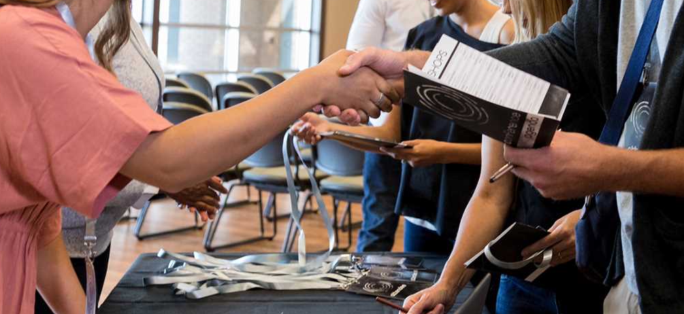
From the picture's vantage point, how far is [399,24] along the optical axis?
4450 mm

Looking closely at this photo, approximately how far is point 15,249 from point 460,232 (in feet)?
3.31

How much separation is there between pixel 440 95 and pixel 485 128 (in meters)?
0.07

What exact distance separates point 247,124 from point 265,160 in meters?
4.79

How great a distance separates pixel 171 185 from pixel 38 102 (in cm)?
19

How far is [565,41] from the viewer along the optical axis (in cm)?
168

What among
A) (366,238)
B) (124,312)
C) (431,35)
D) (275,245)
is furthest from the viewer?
(275,245)

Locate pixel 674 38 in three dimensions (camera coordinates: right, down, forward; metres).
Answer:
(0.42, -0.15, 1.31)

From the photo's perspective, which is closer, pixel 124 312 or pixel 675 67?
pixel 675 67

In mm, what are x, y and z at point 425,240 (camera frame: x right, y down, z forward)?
(237, 238, 2963)

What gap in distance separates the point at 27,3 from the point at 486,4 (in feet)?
6.06

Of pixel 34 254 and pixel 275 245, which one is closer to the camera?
pixel 34 254

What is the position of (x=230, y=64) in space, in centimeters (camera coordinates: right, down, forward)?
(-119, -99, 1125)

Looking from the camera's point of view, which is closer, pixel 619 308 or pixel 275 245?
pixel 619 308

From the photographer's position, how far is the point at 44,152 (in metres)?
1.28

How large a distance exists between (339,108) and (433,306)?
46cm

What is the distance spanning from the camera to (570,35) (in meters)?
1.68

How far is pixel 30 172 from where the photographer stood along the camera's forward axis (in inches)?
50.5

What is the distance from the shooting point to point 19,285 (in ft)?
4.41

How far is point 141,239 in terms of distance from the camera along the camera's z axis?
20.8 ft

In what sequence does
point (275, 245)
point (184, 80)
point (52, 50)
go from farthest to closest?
point (184, 80) > point (275, 245) > point (52, 50)

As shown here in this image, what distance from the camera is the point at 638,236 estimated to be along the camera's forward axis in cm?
135

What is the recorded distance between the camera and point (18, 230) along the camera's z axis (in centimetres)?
134
